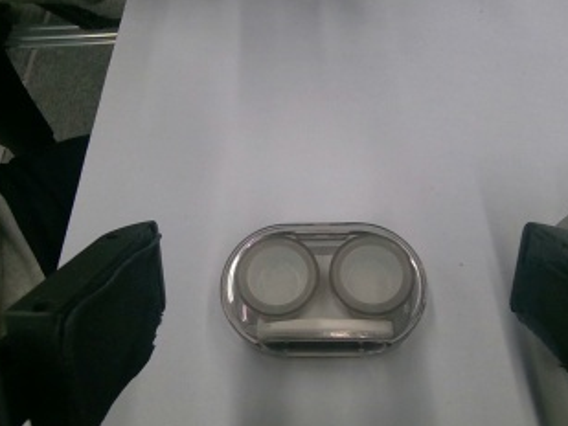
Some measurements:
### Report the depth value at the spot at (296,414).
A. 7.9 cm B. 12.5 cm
B

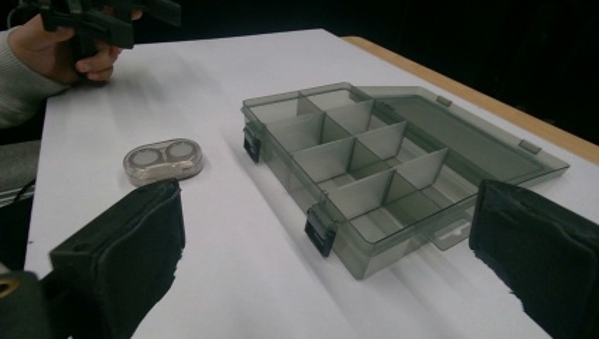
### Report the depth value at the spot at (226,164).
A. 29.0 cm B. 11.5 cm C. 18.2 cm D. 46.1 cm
A

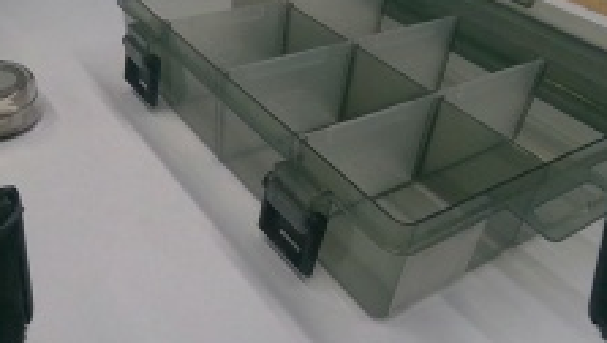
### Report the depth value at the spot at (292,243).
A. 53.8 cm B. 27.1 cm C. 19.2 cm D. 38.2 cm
C

